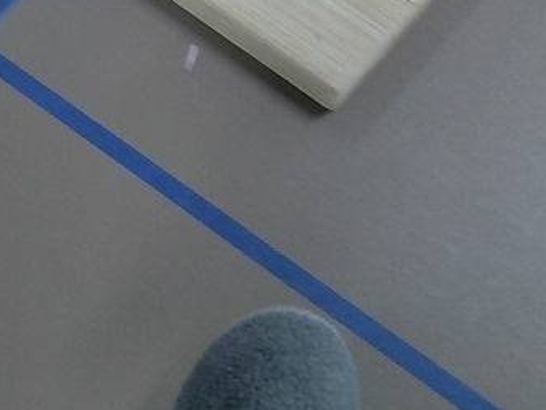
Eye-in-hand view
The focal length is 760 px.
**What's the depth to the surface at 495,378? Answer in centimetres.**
32 cm

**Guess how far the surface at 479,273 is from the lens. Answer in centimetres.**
34 cm

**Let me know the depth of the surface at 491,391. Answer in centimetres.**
32 cm

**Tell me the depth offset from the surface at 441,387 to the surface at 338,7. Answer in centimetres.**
5 cm

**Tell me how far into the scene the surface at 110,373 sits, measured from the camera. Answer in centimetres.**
31 cm

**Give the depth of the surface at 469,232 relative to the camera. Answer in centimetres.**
35 cm

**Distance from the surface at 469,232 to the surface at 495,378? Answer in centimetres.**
7 cm

